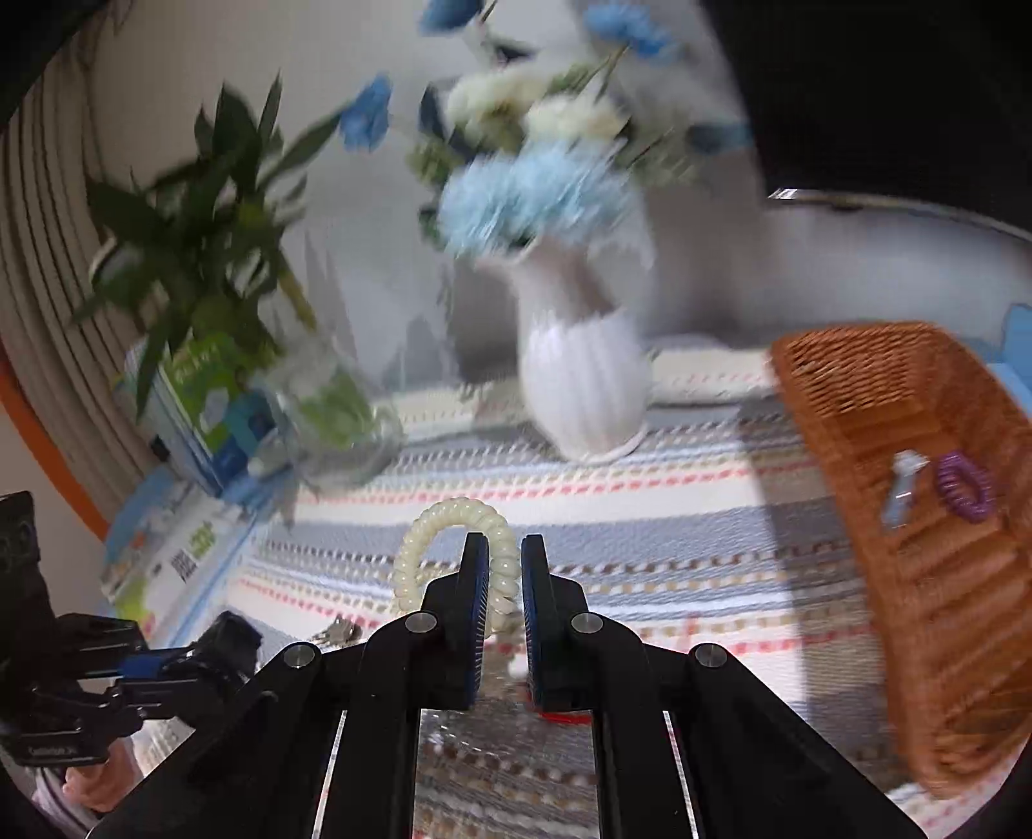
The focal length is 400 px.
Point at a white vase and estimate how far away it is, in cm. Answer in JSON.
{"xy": [585, 374], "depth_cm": 24.6}
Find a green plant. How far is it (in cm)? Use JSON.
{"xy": [198, 237], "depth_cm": 21.9}
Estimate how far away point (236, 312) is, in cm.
27.6
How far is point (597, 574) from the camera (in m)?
0.223
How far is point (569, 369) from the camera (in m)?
0.247
